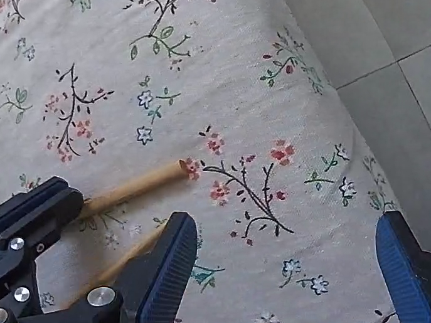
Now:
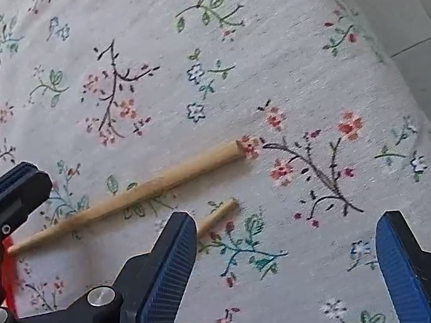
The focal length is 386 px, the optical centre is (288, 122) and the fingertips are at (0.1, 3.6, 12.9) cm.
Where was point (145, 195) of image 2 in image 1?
[97, 209]
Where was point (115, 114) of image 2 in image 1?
[73, 133]
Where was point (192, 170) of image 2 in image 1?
[140, 188]
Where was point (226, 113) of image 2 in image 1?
[171, 137]
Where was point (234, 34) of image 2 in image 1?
[180, 64]
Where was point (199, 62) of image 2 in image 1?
[148, 88]
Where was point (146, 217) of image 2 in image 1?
[98, 231]
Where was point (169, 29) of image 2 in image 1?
[123, 56]
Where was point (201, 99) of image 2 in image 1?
[149, 123]
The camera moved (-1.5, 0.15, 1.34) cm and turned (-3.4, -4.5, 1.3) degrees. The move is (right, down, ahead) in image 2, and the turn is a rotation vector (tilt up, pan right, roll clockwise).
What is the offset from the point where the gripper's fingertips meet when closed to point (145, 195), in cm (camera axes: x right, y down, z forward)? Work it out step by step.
Match in image 1: (97, 209)
Lens distortion: too large to triangulate
Estimated depth ≈ 18.0 cm
Right of the camera ≈ -7.1 cm
Down from the camera ≈ 3.7 cm
Offset = (right, down, depth) − fingertips = (-7.1, 3.7, 18.0) − (0.1, 3.6, 12.9) = (-7.2, 0.1, 5.1) cm
Between the fingers? no
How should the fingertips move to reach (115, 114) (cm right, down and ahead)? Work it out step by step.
Match in image 1: (73, 133)
Lens distortion: too large to triangulate
Estimated depth ≈ 18.9 cm
Right of the camera ≈ -9.1 cm
Down from the camera ≈ -0.4 cm
Offset = (right, down, depth) − fingertips = (-9.1, -0.4, 18.9) − (0.1, 3.6, 12.9) = (-9.2, -4.0, 6.0) cm
Between the fingers? no
